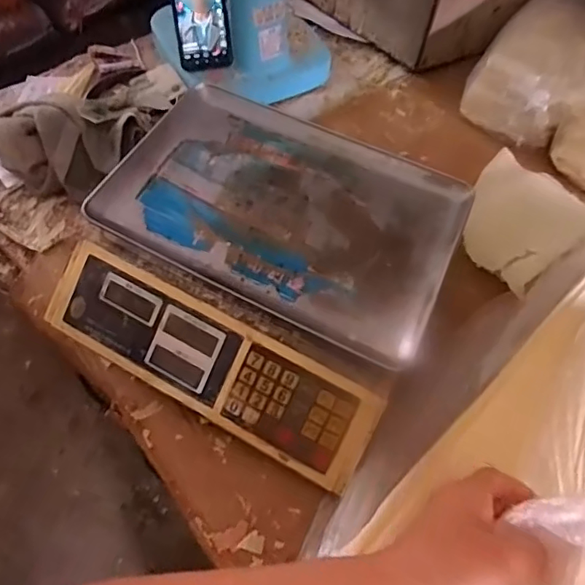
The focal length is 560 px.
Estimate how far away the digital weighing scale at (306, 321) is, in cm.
56.9
